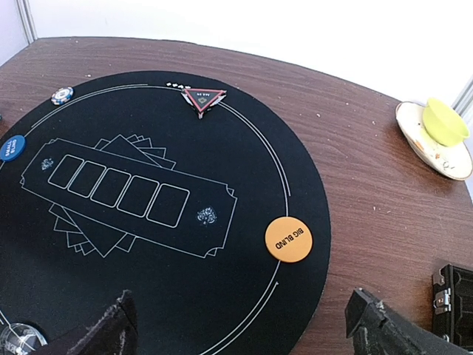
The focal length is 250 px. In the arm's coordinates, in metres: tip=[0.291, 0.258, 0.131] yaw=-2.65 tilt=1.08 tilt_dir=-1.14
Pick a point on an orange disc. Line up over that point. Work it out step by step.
Orange disc: at (288, 236)
Going straight down, the gripper lands at: (228, 327)
Gap right in the picture: about 0.058 m
Gap up in the picture: about 0.088 m
Picture right, in the arm's axes = (cos(yaw), sin(yaw)) = (cos(-2.65), sin(-2.65)) = (-0.882, -0.472)
Picture up, in the arm's axes = (-sin(yaw), cos(yaw)) = (0.472, -0.882)
Move = gap right * picture right + gap up * picture up = 0.058 * (-0.882, -0.472) + 0.088 * (0.472, -0.882) = (-0.010, -0.105) m
Target = tip + move = (0.291, 0.258) + (-0.010, -0.105) = (0.281, 0.153) m
Length of the move = sqrt((-0.010)^2 + (-0.105)^2) = 0.105 m
Lined up before moving (within 0.02 m)? 0.105 >= 0.02, so no
